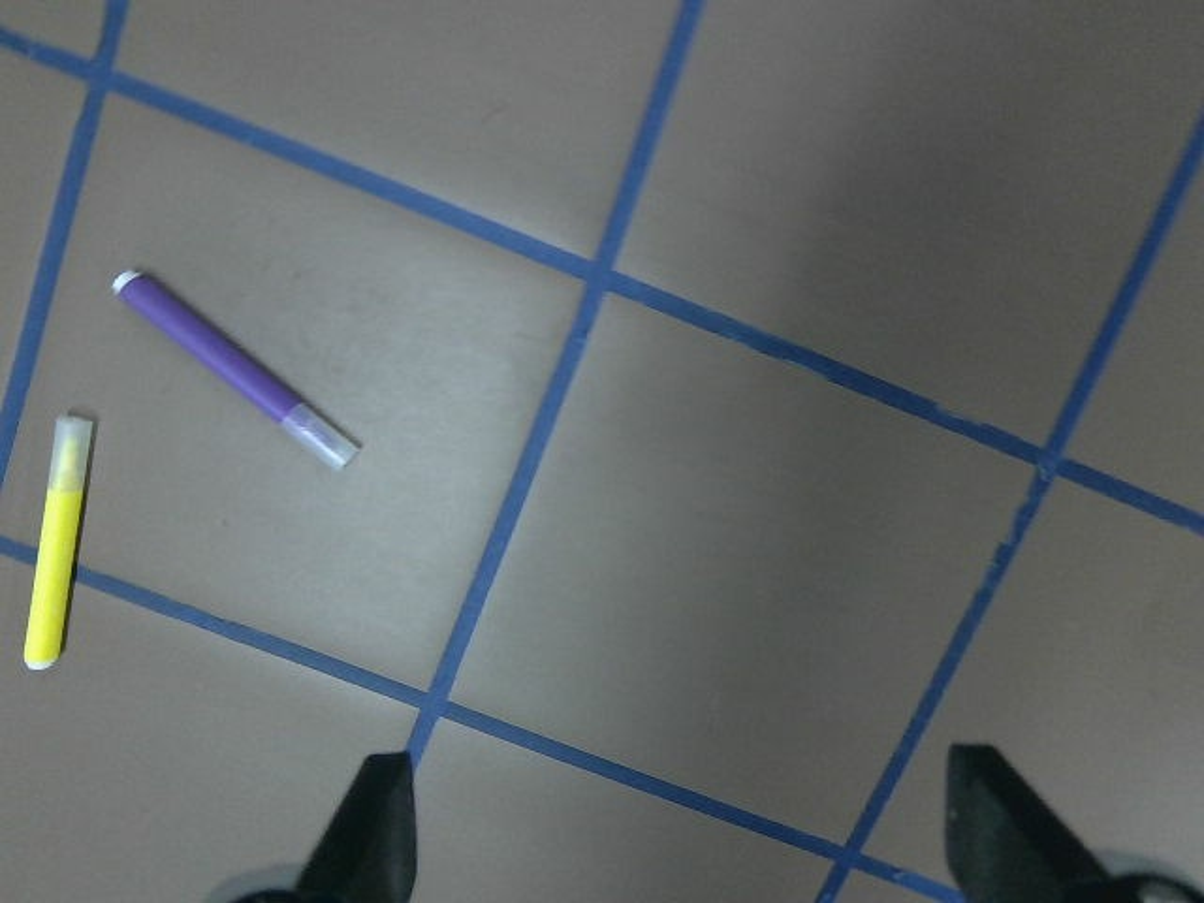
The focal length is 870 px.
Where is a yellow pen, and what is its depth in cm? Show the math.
Pixel: (72, 431)
Edges: (40, 668), (75, 418)
Apparent size = sqrt((75 - 40)^2 + (668 - 418)^2) = 252 px
Physical size: about 13.2 cm
Distance = focal length * physical size / apparent size = 870 * 13.2 / 252 = 45.6 cm
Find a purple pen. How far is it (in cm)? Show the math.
Pixel: (136, 290)
Edges: (121, 275), (349, 459)
Apparent size = sqrt((349 - 121)^2 + (459 - 275)^2) = 293 px
Physical size: about 13.4 cm
Distance = focal length * physical size / apparent size = 870 * 13.4 / 293 = 39.8 cm
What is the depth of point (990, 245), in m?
0.415
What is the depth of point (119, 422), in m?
0.428
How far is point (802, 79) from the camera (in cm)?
40.0
